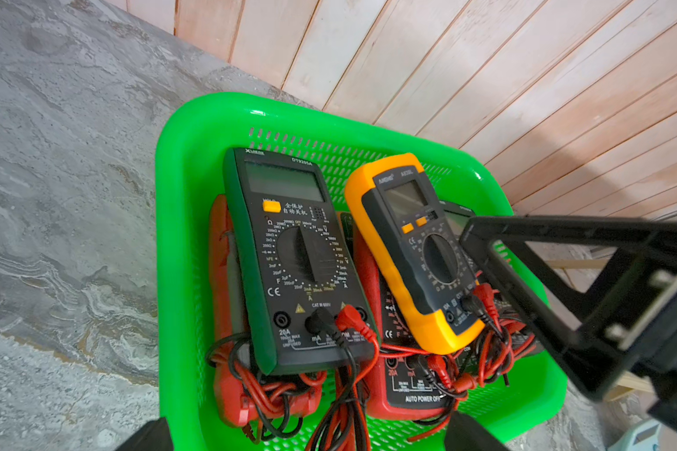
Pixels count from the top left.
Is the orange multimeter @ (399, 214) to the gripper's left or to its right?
Hmm, right.
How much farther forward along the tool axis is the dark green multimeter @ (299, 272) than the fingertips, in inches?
Approx. 4.0 inches.
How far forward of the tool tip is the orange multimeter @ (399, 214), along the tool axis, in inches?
I'd say 5.5 inches.
